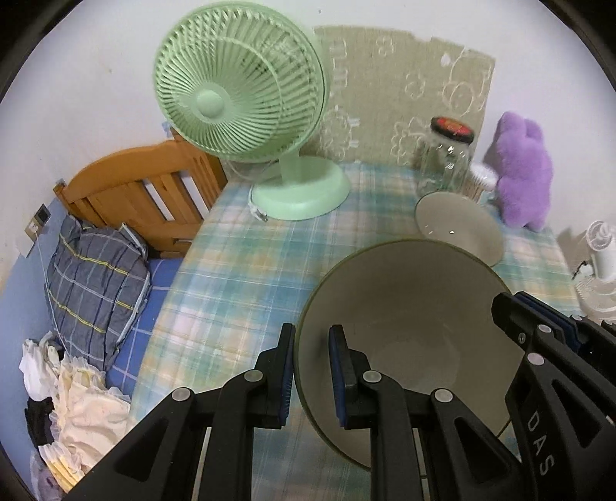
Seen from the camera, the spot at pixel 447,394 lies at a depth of six centimetres.
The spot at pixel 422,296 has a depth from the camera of fourteen centimetres.
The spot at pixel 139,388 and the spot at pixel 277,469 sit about twenty centimetres from each other.
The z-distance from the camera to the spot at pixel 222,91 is sixteen centimetres.
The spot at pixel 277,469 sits seventeen centimetres from the camera.
